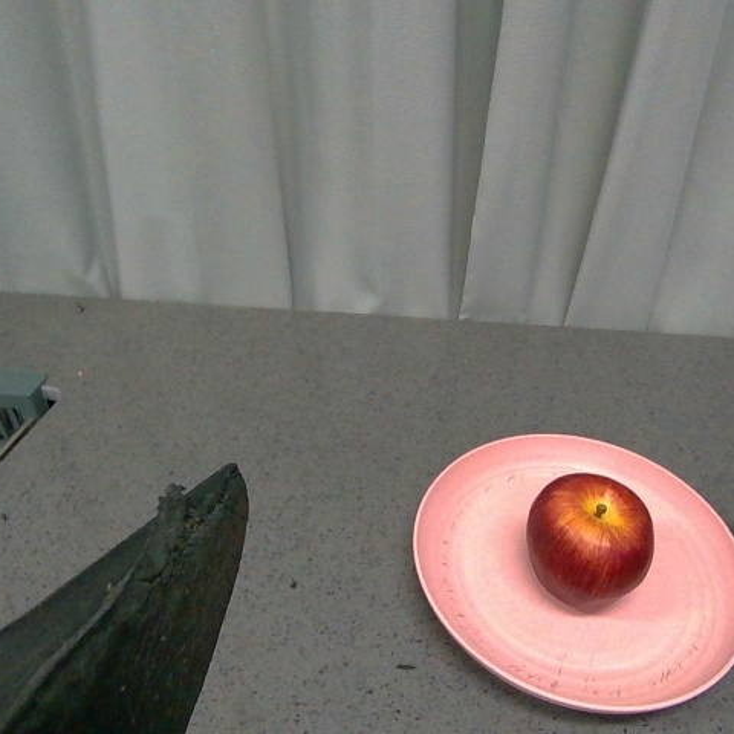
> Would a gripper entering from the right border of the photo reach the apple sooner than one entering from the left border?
Yes.
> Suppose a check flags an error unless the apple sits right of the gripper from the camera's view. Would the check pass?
Yes.
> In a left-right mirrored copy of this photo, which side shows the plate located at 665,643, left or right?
Left.
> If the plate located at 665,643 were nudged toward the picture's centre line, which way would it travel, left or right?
Left.
